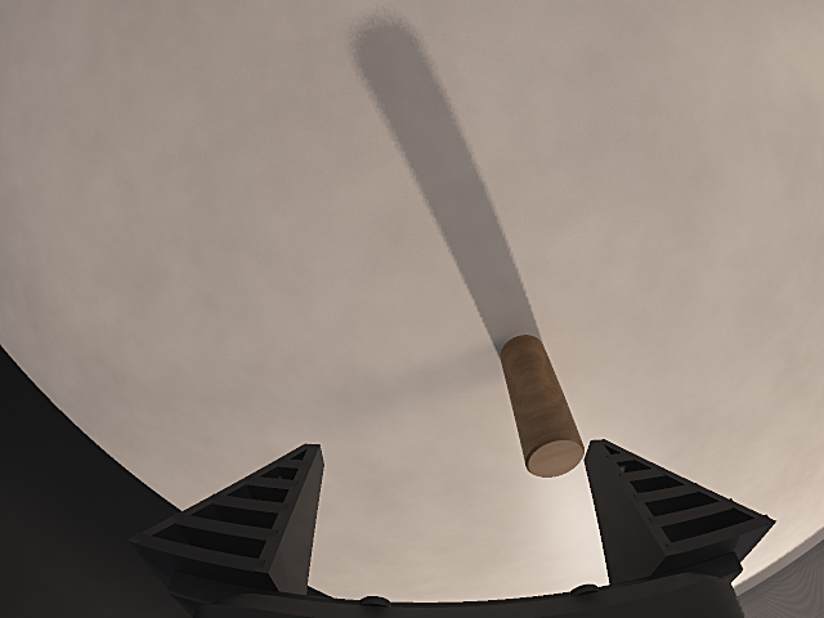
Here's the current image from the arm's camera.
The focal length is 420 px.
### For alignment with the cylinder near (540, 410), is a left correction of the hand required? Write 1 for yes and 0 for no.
0

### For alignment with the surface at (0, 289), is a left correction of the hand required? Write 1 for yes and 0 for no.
1

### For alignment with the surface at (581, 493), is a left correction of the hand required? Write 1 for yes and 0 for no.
0

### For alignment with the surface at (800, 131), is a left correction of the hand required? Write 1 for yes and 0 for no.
0

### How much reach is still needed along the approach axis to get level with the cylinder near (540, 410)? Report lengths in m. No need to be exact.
0.04 meters

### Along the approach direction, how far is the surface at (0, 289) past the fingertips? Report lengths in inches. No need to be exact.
4 inches

